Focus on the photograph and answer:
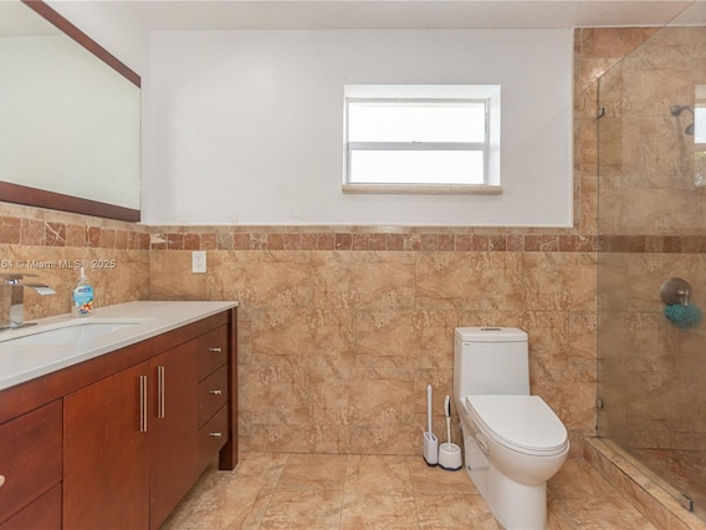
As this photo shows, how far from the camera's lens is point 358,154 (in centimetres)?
243

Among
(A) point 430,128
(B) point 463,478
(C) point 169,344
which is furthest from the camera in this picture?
(A) point 430,128

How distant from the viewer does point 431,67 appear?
2274 mm

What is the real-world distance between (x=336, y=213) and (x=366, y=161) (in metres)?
0.40

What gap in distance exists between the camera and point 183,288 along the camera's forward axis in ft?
7.58

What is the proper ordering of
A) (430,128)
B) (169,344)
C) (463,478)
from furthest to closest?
(430,128)
(463,478)
(169,344)

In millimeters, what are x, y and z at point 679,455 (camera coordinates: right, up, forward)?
(1420, -830, 1751)

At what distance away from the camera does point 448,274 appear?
2.26 m

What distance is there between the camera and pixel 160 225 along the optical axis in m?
2.32

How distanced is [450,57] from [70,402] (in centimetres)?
233

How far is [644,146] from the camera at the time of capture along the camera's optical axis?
6.53ft

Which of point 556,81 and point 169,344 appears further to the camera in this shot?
point 556,81

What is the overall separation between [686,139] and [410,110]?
1.36m

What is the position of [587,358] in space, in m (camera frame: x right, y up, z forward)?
(1.31, -0.52, 2.25)

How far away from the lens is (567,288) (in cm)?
225

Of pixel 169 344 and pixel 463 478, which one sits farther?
pixel 463 478

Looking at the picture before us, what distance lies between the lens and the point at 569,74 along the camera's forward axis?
2254mm

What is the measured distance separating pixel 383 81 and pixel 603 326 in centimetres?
183

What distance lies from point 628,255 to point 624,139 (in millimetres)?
602

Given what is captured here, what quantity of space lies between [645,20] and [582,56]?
36 cm

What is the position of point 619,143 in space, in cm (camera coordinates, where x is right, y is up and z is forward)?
(140, 64, 212)

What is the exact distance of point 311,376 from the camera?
2284 millimetres
